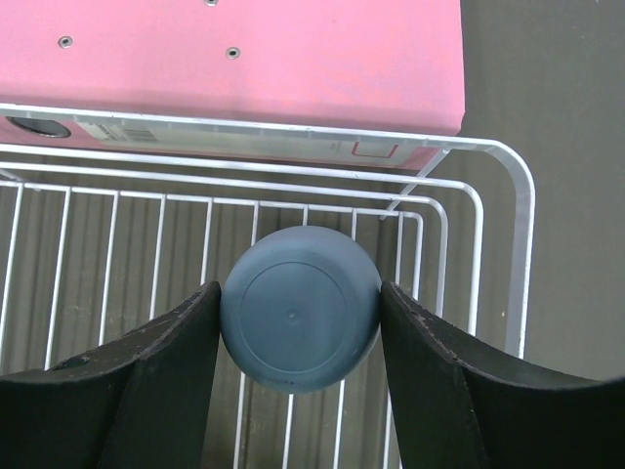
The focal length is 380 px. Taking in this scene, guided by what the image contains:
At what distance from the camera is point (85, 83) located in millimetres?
183

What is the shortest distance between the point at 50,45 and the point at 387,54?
167mm

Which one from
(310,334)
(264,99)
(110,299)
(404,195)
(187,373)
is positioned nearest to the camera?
(187,373)

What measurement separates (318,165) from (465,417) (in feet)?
0.667

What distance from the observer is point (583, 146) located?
265 mm

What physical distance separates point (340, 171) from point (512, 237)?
0.130 metres

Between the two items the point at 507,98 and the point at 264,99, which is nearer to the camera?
the point at 264,99

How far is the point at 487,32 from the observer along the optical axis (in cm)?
26.6

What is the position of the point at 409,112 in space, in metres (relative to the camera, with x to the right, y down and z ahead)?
(0.048, -0.061, 0.188)

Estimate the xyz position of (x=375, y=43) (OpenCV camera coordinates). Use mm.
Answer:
(32, -99, 194)

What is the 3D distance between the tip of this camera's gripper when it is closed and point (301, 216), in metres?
0.112

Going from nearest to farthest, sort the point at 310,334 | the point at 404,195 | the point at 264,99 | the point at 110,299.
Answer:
the point at 310,334 → the point at 264,99 → the point at 404,195 → the point at 110,299

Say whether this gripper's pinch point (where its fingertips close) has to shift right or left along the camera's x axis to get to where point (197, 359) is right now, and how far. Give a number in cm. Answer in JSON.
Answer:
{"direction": "left", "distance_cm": 2.9}

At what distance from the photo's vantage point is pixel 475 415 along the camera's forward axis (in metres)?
0.065

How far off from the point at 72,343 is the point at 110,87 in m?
0.168

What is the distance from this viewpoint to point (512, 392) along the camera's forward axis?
54mm

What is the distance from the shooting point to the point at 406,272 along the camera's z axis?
25.6cm

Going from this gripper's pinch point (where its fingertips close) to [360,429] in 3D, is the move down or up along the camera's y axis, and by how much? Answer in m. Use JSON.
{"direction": "down", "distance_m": 0.107}

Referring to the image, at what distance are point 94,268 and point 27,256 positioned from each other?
1.76 inches

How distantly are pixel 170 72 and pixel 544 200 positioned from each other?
0.816ft

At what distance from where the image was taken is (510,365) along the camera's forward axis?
0.073m

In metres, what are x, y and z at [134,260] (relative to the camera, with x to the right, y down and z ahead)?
(-0.118, 0.015, 0.252)

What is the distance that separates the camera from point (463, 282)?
0.258 metres

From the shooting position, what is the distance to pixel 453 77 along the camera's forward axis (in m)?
0.191

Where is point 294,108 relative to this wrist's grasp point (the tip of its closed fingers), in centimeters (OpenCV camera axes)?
(-0.5, -8.3, 3.8)

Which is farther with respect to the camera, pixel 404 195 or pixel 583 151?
pixel 583 151

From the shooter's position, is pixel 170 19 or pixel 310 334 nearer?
pixel 310 334
